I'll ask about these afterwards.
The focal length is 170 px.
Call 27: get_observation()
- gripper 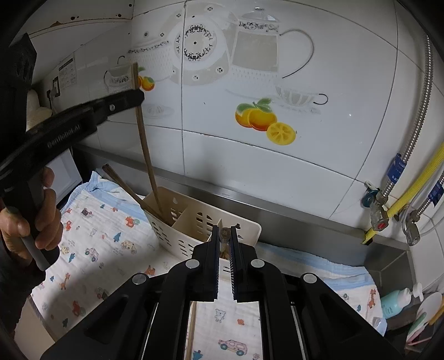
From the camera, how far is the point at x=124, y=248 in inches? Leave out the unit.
13.4
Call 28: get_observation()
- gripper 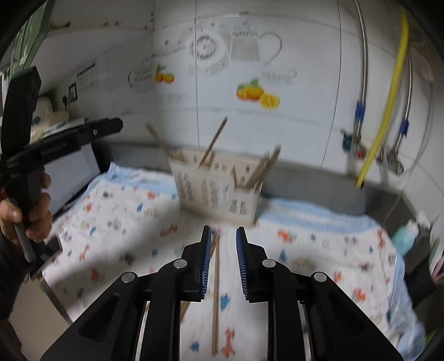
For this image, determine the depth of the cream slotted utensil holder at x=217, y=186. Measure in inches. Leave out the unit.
13.0
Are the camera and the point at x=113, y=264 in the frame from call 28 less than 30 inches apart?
Yes.
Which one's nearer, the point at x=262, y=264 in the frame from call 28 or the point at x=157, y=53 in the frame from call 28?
point at x=262, y=264 in the frame from call 28
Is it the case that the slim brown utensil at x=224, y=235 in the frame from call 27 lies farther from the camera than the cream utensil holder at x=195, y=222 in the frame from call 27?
No.
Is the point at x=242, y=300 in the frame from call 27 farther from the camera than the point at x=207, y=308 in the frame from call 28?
No.
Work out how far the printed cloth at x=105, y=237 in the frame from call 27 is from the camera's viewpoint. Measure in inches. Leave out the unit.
13.8
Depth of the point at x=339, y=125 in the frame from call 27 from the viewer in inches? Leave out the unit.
7.8
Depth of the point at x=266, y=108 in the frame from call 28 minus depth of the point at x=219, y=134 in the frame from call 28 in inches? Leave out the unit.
-2.5
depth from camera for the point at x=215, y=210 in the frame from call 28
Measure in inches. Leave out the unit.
14.7
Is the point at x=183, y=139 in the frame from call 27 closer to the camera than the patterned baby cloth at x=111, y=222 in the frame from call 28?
Yes.
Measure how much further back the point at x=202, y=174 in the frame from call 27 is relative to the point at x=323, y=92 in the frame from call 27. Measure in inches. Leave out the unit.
7.0
